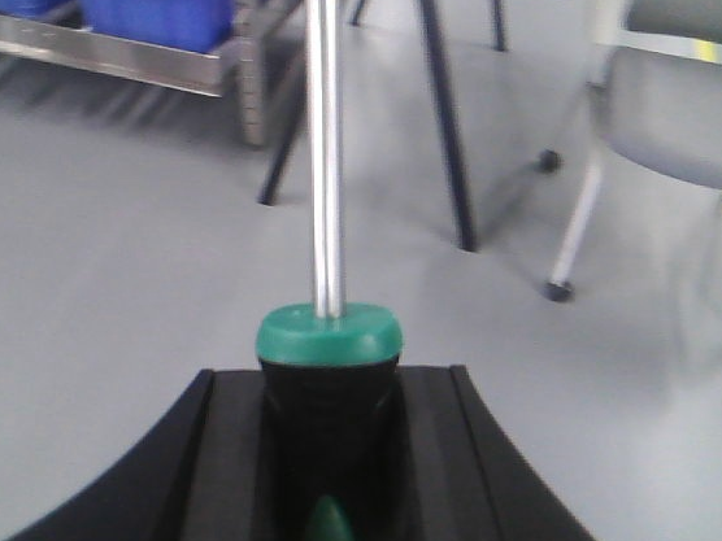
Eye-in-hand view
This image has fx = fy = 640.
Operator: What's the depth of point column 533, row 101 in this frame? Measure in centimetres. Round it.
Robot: 211 cm.
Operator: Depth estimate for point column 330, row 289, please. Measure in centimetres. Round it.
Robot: 12 cm.
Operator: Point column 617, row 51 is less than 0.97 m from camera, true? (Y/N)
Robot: N.
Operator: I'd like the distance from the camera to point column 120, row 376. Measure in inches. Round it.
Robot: 51 in.
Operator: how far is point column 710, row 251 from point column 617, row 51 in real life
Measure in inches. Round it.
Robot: 24 in.
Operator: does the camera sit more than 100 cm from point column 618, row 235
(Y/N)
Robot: Y.
